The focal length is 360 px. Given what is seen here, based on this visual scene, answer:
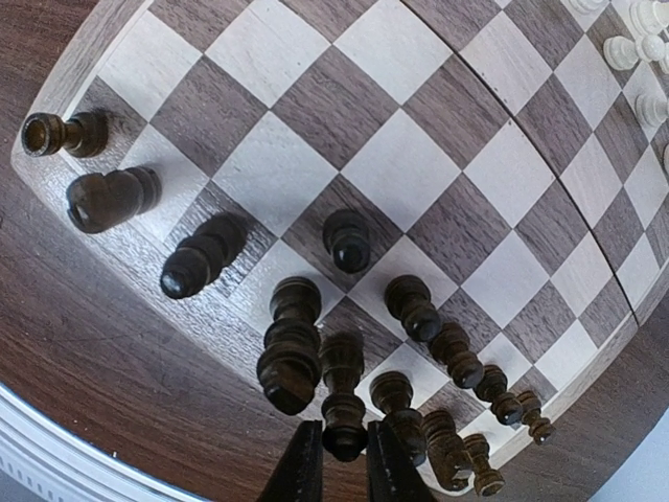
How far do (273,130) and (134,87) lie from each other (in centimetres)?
5.3

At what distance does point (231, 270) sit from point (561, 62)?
14.9cm

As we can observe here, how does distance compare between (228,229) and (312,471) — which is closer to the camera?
(312,471)

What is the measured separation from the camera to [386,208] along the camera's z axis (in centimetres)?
11.7

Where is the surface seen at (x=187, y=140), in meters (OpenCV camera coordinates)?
(-0.050, -0.035, 0.106)

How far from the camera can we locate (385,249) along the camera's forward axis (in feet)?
0.397

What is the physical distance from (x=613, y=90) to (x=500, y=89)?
0.203 ft

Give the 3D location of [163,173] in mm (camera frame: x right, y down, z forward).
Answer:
(-60, -25, 108)

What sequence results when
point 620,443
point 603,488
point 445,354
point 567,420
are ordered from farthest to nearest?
point 603,488 → point 620,443 → point 567,420 → point 445,354

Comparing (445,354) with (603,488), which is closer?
(445,354)

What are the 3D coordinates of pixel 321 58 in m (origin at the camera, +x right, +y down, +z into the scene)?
(-0.006, -0.061, 0.103)

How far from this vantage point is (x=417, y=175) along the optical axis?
115 millimetres

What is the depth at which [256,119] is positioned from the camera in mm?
106

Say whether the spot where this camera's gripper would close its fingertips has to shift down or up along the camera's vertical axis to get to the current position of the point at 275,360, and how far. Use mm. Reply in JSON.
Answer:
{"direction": "up", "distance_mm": 29}

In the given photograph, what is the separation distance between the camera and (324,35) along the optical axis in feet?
0.330

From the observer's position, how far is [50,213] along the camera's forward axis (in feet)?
0.428

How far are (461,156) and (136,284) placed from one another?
0.416 feet

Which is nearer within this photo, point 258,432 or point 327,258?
point 327,258

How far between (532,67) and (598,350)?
14.0 centimetres

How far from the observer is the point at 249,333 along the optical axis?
0.126 m

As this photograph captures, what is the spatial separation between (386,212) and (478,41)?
71 millimetres

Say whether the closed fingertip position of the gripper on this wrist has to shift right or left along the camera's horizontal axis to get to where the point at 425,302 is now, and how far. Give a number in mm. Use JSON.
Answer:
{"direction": "right", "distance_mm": 25}

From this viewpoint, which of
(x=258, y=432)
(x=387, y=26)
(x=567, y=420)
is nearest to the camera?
(x=387, y=26)

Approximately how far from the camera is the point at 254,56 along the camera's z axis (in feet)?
0.331

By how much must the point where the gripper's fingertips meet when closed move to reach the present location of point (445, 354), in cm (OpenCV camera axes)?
(3.7, -1.6, 3.0)

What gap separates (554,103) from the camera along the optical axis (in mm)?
111

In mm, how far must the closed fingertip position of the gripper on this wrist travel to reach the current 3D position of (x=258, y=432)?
99
